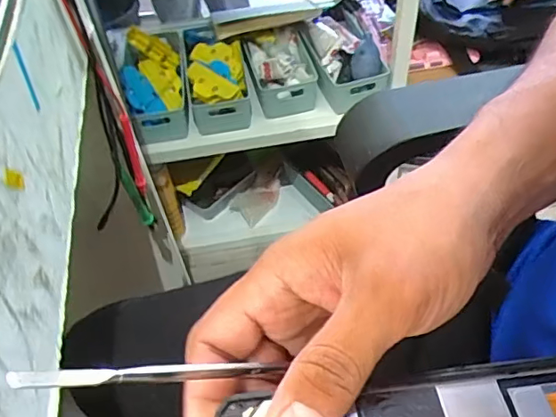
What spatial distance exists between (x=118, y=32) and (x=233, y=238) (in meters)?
0.497

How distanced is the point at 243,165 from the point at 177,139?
0.240 m

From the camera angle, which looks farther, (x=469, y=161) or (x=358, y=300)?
(x=469, y=161)

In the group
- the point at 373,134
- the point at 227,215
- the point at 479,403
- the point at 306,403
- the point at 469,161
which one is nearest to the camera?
the point at 306,403

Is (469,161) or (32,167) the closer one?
(469,161)

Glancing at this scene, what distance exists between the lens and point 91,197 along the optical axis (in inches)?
27.85

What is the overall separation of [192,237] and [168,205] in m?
0.112

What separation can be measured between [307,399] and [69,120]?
0.305m

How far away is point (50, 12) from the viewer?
1.283 ft

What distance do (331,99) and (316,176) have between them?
0.809ft

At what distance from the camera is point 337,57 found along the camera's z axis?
946 mm

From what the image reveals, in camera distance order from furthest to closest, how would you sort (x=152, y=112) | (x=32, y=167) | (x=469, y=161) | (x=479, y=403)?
(x=152, y=112), (x=32, y=167), (x=469, y=161), (x=479, y=403)

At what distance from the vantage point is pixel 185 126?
0.905m

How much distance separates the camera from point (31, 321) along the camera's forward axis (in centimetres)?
27.2

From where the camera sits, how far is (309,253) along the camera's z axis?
0.202m

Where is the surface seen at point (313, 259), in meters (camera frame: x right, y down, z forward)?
(0.013, 0.019, 0.201)

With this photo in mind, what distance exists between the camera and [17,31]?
0.319m

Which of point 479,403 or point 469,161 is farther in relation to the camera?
point 469,161

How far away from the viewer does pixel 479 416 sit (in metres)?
0.196

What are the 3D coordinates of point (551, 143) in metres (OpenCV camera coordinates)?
(0.125, -0.030, 0.244)

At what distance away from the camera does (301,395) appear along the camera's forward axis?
17.4cm

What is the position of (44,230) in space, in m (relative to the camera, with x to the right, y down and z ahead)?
(-0.136, 0.013, 0.312)

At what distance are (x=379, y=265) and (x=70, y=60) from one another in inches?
13.14
